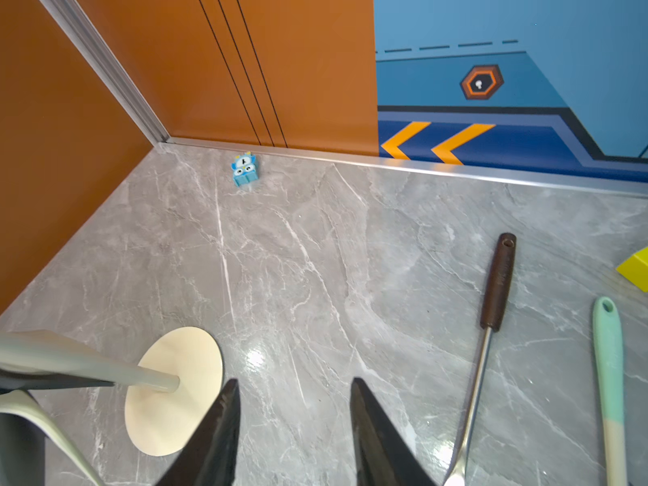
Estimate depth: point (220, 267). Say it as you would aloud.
forty-three centimetres
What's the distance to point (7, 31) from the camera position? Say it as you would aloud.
forty-three centimetres
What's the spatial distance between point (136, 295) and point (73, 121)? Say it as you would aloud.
forty-three centimetres
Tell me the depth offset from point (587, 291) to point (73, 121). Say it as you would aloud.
twenty-two centimetres
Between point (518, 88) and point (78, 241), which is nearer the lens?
point (518, 88)
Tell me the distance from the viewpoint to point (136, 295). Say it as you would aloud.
forty-three centimetres
